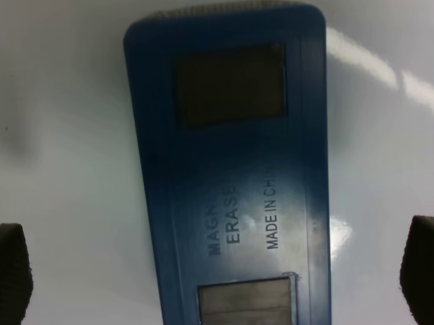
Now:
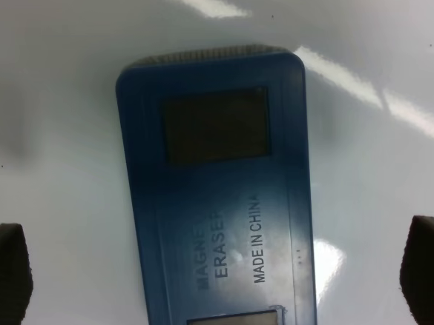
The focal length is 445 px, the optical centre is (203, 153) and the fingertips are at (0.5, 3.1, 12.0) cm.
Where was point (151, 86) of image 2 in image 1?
[161, 40]
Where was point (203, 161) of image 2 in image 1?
[216, 123]
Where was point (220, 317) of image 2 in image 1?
[231, 284]
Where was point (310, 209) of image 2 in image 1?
[327, 174]
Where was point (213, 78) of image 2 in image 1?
[227, 32]
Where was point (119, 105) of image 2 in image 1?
[128, 64]
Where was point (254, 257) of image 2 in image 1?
[268, 222]
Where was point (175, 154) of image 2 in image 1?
[186, 116]
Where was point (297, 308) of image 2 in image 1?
[311, 275]
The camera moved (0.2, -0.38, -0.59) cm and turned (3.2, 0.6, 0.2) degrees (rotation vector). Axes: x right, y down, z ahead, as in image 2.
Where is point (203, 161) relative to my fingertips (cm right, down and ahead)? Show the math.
In image 1: (216, 123)
Lens distortion: small
With the camera's turn undone = (216, 123) rotated by (-3.2, -0.6, -0.2) degrees = (211, 148)
Shift in y = 148 - 161 = -13 px
Pixels from centre = 148 - 153 = -5 px
Depth = (focal length · move down - pixels from centre · move ahead) / shift = (445 · (-0.38) - (-5) · (-0.59)) / (-13) = (-169.1 - 2.95) / (-13) = -172.05 / (-13) = 13.2 cm
Right of the camera = (x - centre x) · depth / focal length = (203 - 203) · 13.2 / 445 = 0.0 cm
Down from the camera = (y - centre y) · depth / focal length = (161 - 153) · 13.2 / 445 = 0.2 cm
From the fingertips = (right, down, depth) - fingertips = (0.0, 0.2, 13.2) - (0.5, 3.1, 12.0) = (-0.5, -2.9, 1.2) cm
Between the fingers? no
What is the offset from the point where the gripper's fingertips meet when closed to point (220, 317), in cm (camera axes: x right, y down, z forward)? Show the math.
In image 1: (231, 284)
Lens distortion: small
With the camera's turn undone = (231, 284) rotated by (-3.2, -0.6, -0.2) degrees = (227, 311)
Shift in x = 227 - 220 = 7 px, too small to triangulate
Estimated depth ≈ 13.7 cm
Right of the camera = (x - centre x) · depth / focal length = (220 - 203) · 13.7 / 445 = 0.5 cm
Down from the camera = (y - centre y) · depth / focal length = (317 - 153) · 13.7 / 445 = 5.0 cm
From the fingertips = (right, down, depth) - fingertips = (0.5, 5.0, 13.7) - (0.5, 3.1, 12.0) = (0.0, 1.9, 1.7) cm
Between the fingers? no
